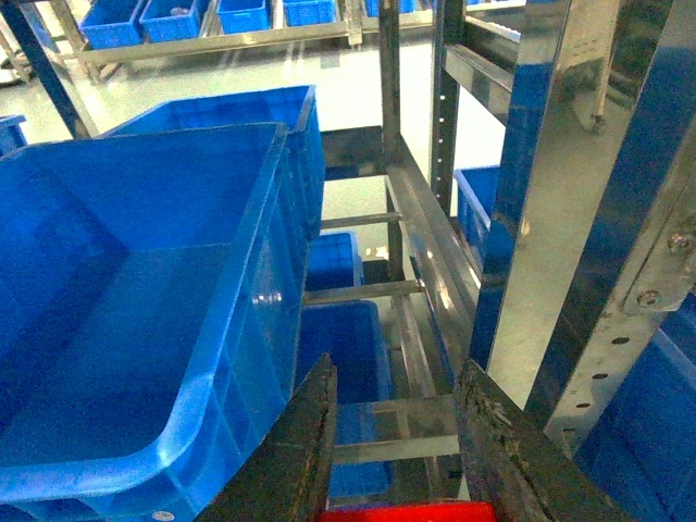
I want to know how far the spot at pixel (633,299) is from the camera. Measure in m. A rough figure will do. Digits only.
0.29
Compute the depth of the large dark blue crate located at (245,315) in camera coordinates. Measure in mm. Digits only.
268
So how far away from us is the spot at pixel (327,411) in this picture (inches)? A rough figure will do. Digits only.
3
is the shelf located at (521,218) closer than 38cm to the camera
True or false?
true
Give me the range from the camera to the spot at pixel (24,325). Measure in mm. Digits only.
498
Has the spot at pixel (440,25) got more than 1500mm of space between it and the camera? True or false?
false
